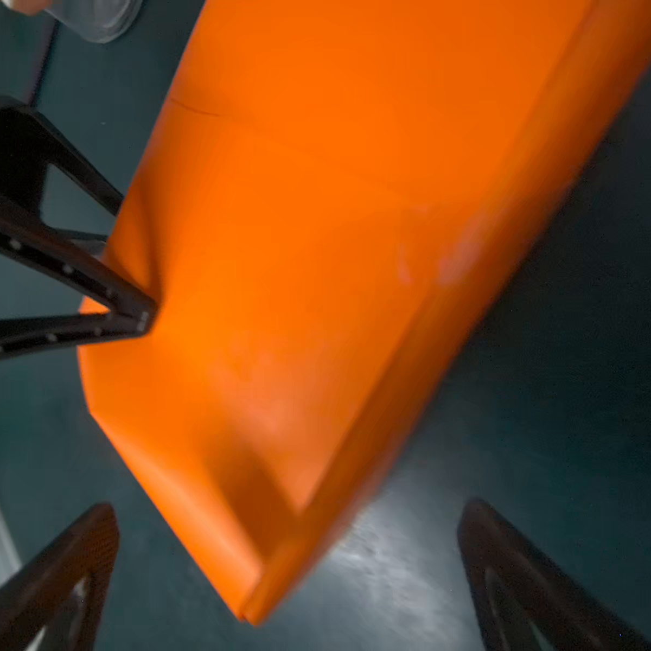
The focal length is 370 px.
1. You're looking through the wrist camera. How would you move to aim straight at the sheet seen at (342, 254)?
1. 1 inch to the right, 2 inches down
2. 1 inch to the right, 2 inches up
2
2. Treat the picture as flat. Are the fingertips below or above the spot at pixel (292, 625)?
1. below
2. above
2
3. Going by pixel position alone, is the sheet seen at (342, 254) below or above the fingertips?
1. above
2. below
1
